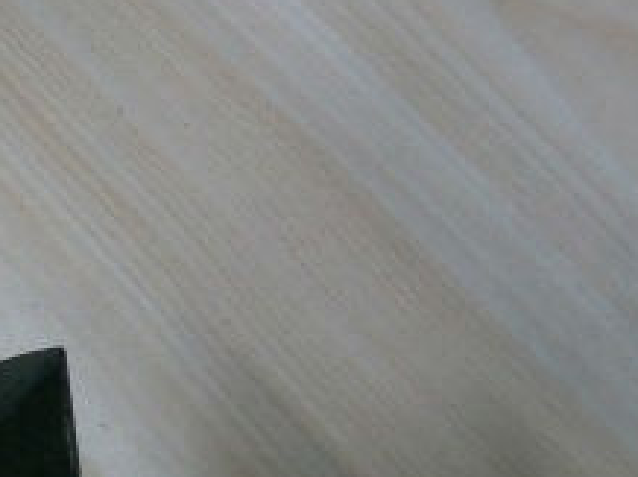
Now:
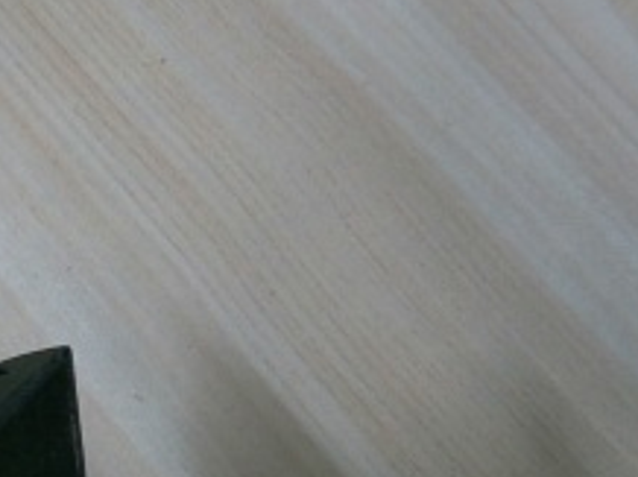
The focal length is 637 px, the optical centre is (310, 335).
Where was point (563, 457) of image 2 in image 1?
[503, 464]
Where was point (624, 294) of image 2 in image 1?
[551, 310]
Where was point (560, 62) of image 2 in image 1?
[483, 103]
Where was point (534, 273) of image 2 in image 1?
[468, 294]
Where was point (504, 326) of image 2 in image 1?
[443, 344]
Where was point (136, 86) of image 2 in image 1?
[95, 134]
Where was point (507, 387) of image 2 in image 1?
[448, 401]
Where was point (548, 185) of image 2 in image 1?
[477, 214]
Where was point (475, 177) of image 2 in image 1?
[410, 208]
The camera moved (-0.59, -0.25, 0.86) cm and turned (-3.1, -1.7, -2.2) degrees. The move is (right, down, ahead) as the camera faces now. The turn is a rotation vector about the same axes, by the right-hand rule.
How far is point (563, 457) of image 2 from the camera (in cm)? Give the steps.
Same point in image 1: (503, 464)
Lens distortion: small
With the camera's turn undone = (503, 464) rotated by (3.1, 1.7, 2.2) degrees = (517, 437)
Disparity in x = 517 - 563 = -46 px
Pixels from centre = 517 - 310 = 207 px
Depth = (focal length * move right - pixels from centre * move ahead) / disparity = (637 * (-0.59) - 207 * 0.86) / (-46) = (-375.83 - 178.02) / (-46) = -553.85 / (-46) = 12.0 cm
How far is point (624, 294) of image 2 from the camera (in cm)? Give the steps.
Same point in image 1: (551, 310)
Lens distortion: small
With the camera's turn undone = (551, 310) rotated by (3.1, 1.7, 2.2) degrees = (575, 285)
Disparity in x = 575 - 624 = -49 px
Pixels from centre = 575 - 310 = 265 px
Depth = (focal length * move right - pixels from centre * move ahead) / disparity = (637 * (-0.59) - 265 * 0.86) / (-49) = (-375.83 - 227.9) / (-49) = -603.73 / (-49) = 12.3 cm
